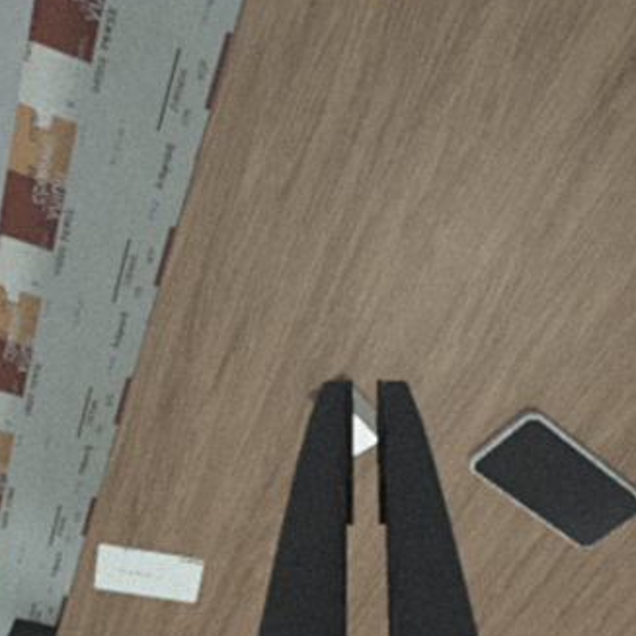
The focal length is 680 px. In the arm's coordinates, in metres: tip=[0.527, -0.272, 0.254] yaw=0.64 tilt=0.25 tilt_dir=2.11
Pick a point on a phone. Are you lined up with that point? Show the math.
Phone: pixel (556, 480)
Where the gripper would land: (347, 86)
Error right in the picture ≈ 0.154 m
Error up in the picture ≈ -0.295 m
Picture right, in the arm's axes = (cos(yaw), sin(yaw)) = (cos(0.64), sin(0.64)) = (0.802, 0.597)
Picture up, in the arm's axes = (-sin(yaw), cos(yaw)) = (-0.597, 0.802)
Move = error right × picture right + error up × picture up = 0.154 × (0.802, 0.597) + (-0.295) × (-0.597, 0.802) = (0.300, -0.145) m
Goal = tip + move = (0.527, -0.272) + (0.300, -0.145) = (0.827, -0.417) m
Distance to move = √(0.300² + (-0.145)²) = 0.333 m
Lined up (within 0.02 m)? 0.333 ≥ 0.02, so no
